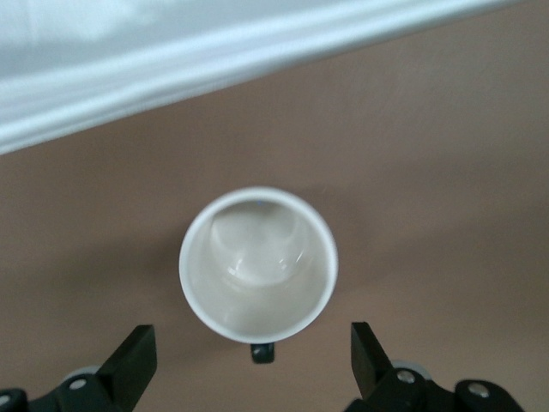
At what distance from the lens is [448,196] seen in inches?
11.03

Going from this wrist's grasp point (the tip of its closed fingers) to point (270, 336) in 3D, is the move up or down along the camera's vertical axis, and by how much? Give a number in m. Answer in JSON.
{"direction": "down", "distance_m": 0.025}

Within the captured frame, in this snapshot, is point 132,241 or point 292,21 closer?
point 292,21

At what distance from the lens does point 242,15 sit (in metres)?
0.25

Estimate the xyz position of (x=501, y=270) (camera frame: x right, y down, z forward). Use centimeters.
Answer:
(19.8, 5.6, 28.9)

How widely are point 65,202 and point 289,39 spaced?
22.3cm

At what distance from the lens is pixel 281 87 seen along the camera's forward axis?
0.27 m

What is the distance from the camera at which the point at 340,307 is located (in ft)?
0.95

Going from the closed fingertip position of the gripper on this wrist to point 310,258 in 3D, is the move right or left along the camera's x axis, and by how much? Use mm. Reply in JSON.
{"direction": "right", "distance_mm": 38}

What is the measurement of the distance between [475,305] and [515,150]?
0.14 meters

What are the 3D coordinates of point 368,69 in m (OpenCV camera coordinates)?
(0.074, -0.111, 0.267)

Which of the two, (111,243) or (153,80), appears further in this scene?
(111,243)

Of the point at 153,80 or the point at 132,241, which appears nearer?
the point at 153,80

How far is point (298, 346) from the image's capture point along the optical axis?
0.29 metres

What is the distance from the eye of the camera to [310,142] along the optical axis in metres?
0.27

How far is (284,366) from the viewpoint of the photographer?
0.29 m

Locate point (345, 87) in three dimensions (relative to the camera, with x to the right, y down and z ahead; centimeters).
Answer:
(5.6, -9.7, 26.8)

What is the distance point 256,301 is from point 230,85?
6.77 inches

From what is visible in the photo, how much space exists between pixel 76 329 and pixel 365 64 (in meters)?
0.33

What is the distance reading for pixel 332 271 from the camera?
24.7cm

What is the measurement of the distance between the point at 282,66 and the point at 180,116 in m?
0.09

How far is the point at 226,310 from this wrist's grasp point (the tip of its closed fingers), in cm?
7.3

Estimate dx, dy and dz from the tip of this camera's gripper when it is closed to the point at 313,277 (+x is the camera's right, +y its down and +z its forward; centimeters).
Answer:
(3.9, -0.6, 9.2)

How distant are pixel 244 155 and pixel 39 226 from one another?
17.8cm

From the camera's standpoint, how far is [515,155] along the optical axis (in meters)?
0.28
